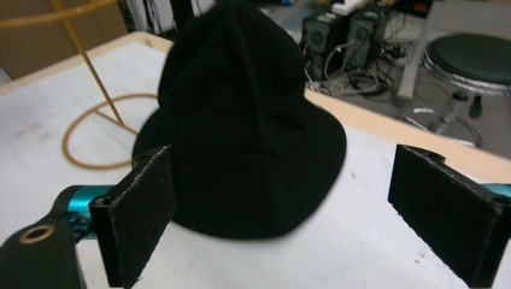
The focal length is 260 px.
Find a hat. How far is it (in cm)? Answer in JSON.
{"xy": [258, 142], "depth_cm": 23.7}
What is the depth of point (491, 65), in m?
0.748
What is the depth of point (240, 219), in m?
0.249
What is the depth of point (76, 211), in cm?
6.8
